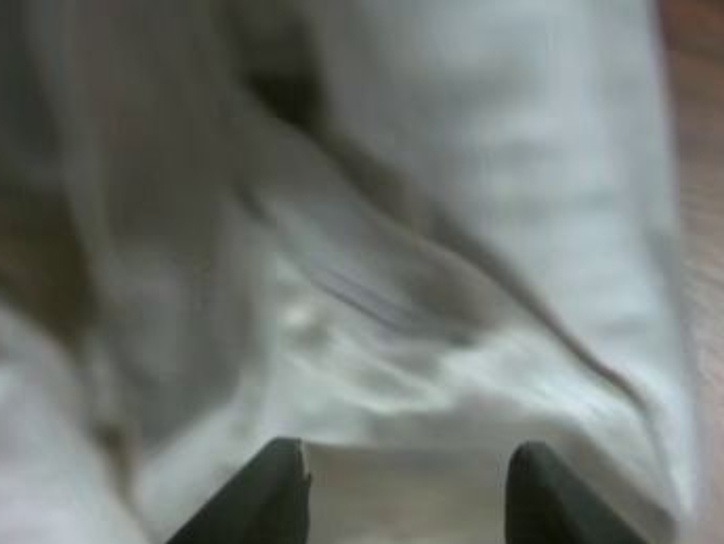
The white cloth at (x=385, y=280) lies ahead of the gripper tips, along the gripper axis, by 5.5 cm.
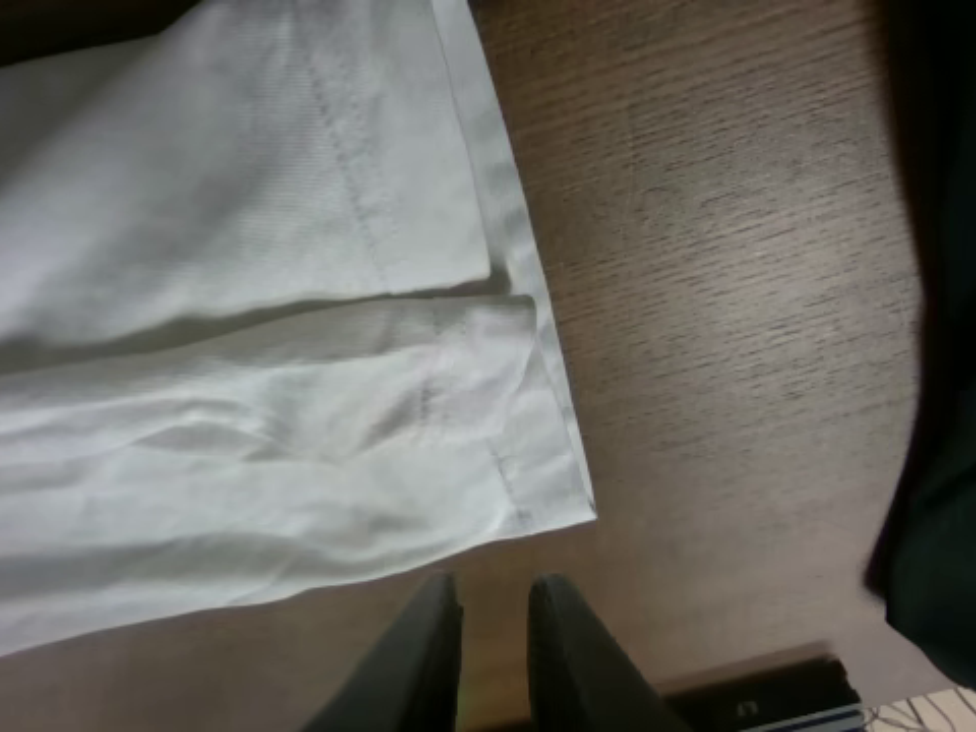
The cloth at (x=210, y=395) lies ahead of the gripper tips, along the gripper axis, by 9.7 cm.
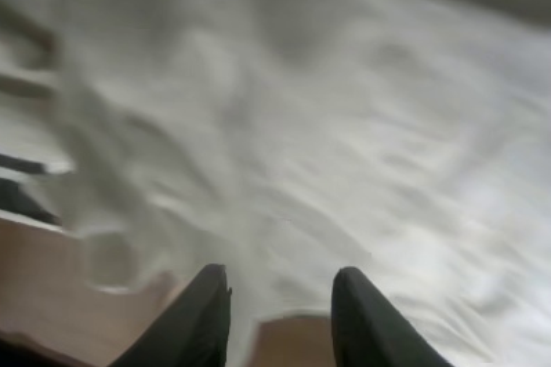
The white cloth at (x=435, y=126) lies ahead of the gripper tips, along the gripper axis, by 7.7 cm.
